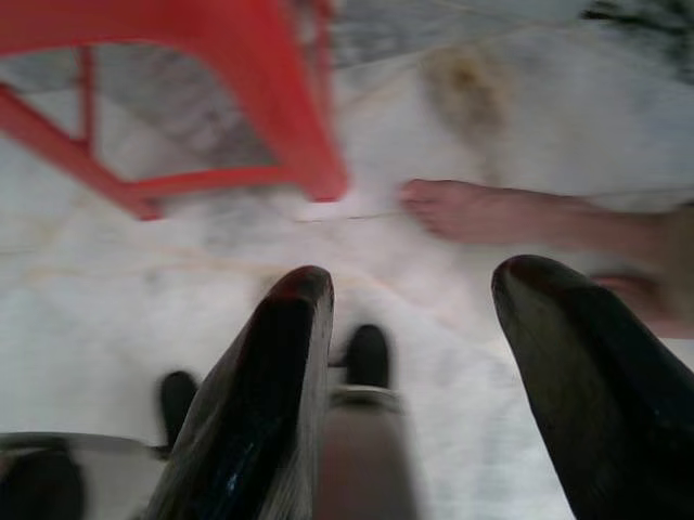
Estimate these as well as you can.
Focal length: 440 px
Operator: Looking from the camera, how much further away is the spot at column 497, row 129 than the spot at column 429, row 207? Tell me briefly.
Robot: That's about 14.8 cm.
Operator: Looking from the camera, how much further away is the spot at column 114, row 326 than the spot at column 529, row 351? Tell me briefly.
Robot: That's about 58.2 cm.
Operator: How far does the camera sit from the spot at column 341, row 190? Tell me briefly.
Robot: The spot at column 341, row 190 sits about 63.7 cm away.
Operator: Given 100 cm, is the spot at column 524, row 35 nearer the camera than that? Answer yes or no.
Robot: Yes
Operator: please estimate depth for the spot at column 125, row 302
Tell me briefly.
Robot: 67.2 cm or so.
